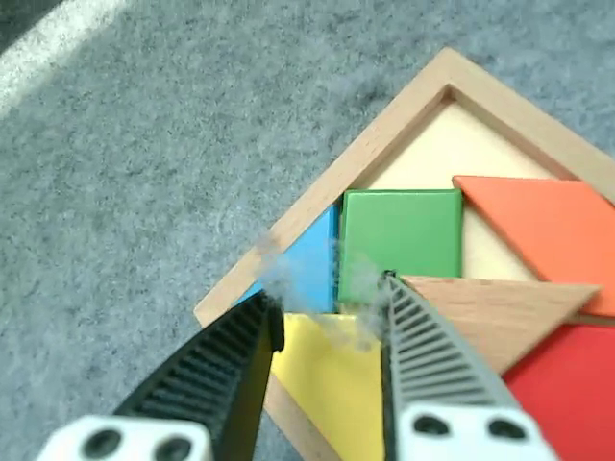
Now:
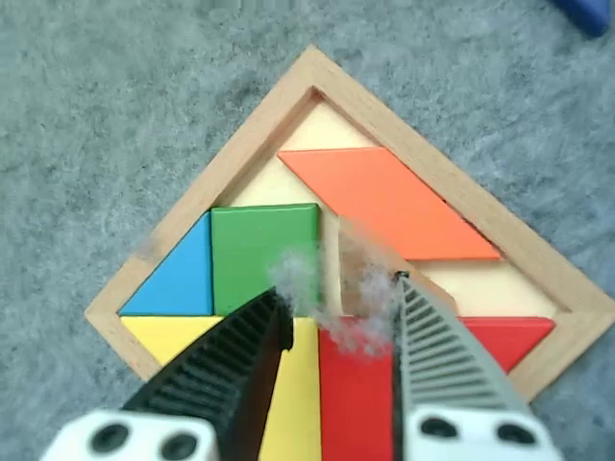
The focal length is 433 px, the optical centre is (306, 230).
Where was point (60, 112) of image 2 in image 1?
[186, 120]
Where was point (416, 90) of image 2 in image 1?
[559, 91]
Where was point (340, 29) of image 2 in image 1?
[473, 37]
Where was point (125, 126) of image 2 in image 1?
[247, 131]
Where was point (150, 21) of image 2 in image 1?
[279, 37]
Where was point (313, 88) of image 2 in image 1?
[448, 88]
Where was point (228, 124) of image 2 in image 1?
[351, 128]
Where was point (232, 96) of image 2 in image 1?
[356, 102]
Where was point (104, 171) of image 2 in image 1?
[222, 174]
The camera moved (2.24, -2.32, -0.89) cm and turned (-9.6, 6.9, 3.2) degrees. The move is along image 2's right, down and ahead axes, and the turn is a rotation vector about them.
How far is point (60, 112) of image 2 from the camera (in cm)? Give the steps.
Match in image 1: (186, 120)
Lens distortion: small
Corrected for the turn = (186, 120) rotated by (9.6, -6.9, -3.2) degrees = (109, 41)
Disparity in y = 41 - 112 = -71 px
Pixels from centre = 41 - 230 = -189 px
Depth = (focal length × move down - pixels from centre × move ahead) / disparity = (433 × (-2.32) - (-189) × (-0.89)) / (-71) = (-1004.56 - 168.21) / (-71) = -1172.77 / (-71) = 16.5 cm
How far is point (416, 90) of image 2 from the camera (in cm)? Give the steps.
Match in image 1: (559, 91)
Lens distortion: small
Corrected for the turn = (559, 91) rotated by (9.6, -6.9, -3.2) degrees = (498, 4)
Disparity in y = 4 - 90 = -86 px
Pixels from centre = 4 - 230 = -226 px
Depth = (focal length × move down - pixels from centre × move ahead) / disparity = (433 × (-2.32) - (-226) × (-0.89)) / (-86) = (-1004.56 - 201.14) / (-86) = -1205.7 / (-86) = 14.0 cm
